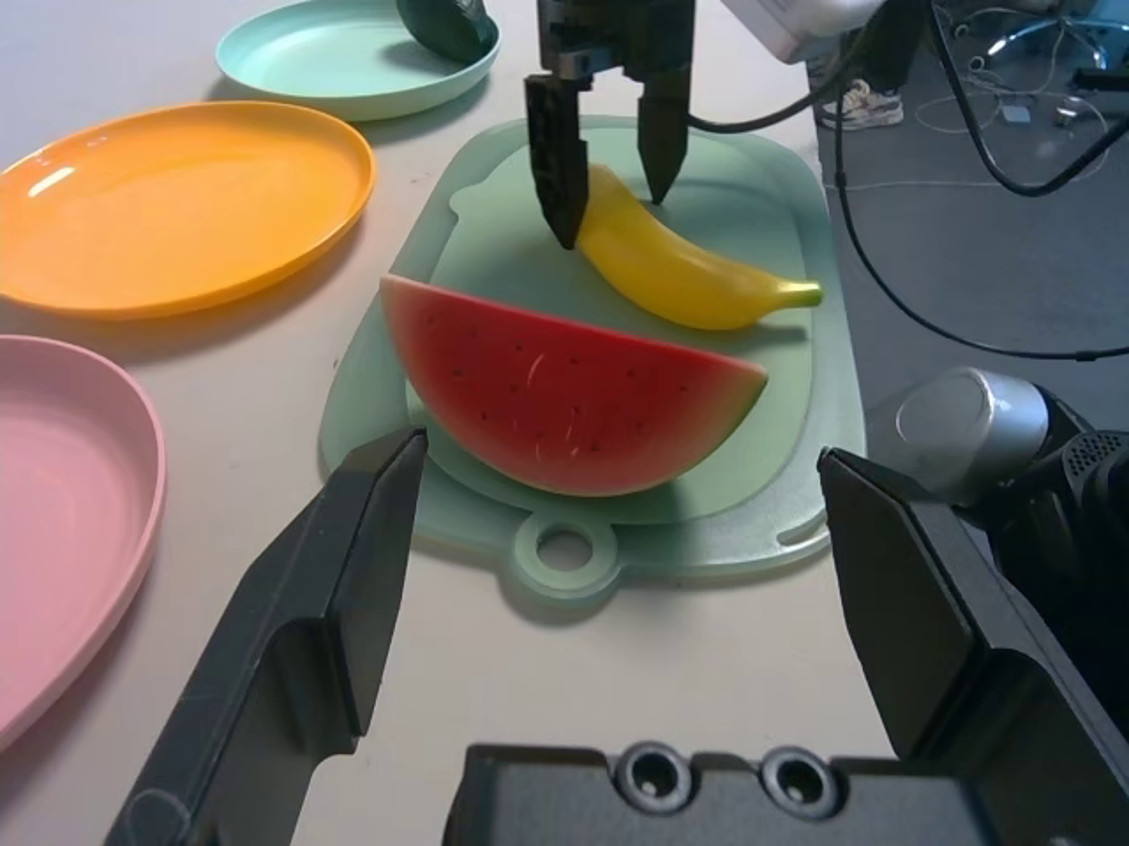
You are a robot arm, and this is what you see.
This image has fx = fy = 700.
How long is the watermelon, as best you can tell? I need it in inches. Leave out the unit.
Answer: 4
